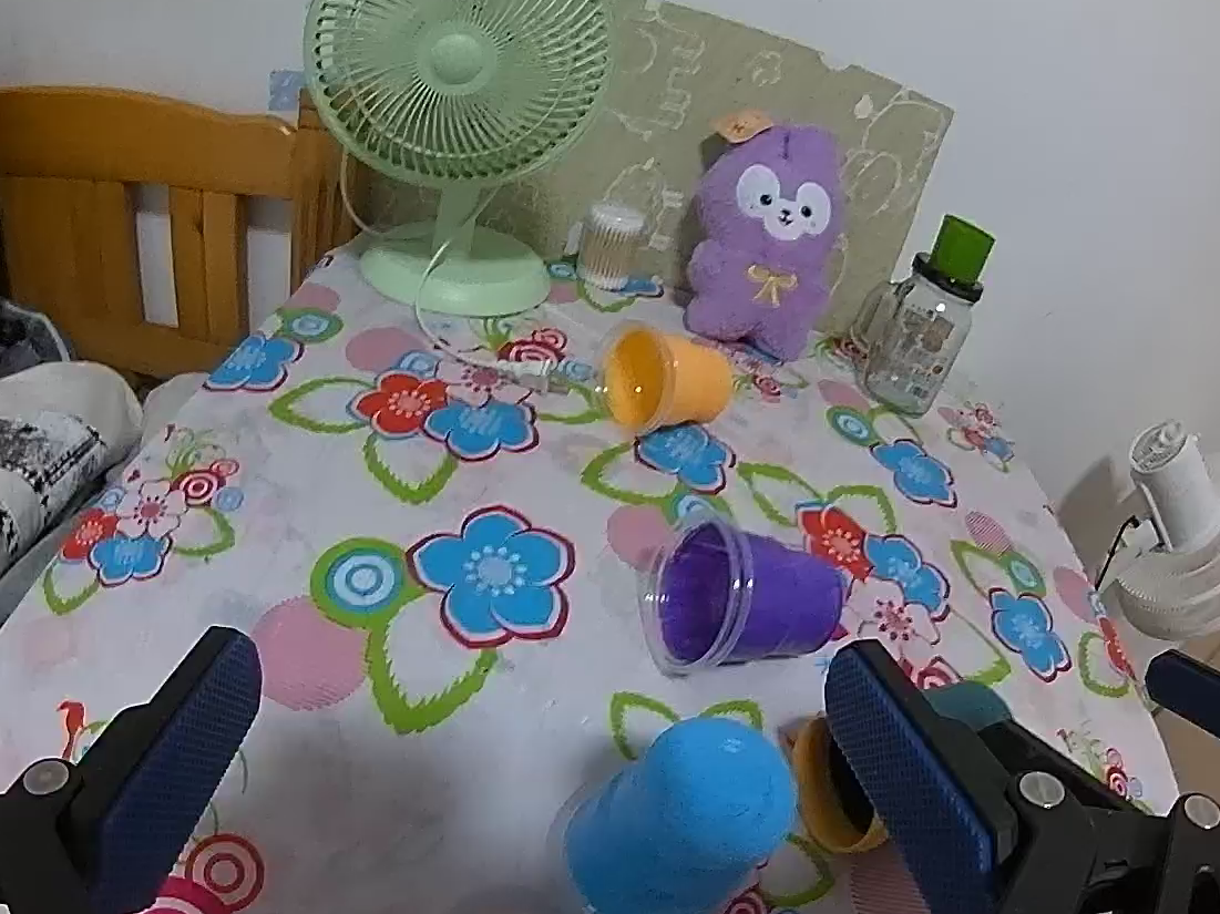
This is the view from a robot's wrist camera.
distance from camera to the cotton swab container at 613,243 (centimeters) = 63.2
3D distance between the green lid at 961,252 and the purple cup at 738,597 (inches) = 16.9
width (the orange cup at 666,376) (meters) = 0.063
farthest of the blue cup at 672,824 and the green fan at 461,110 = green fan
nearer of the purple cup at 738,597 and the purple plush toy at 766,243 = purple cup
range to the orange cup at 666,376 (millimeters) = 422
